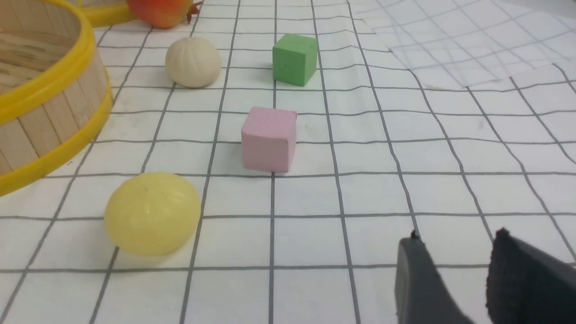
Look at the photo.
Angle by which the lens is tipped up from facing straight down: 48°
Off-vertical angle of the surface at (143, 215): 56°
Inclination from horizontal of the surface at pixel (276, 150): 89°
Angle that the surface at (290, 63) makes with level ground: 89°
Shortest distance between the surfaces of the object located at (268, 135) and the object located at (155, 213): 5.3 cm
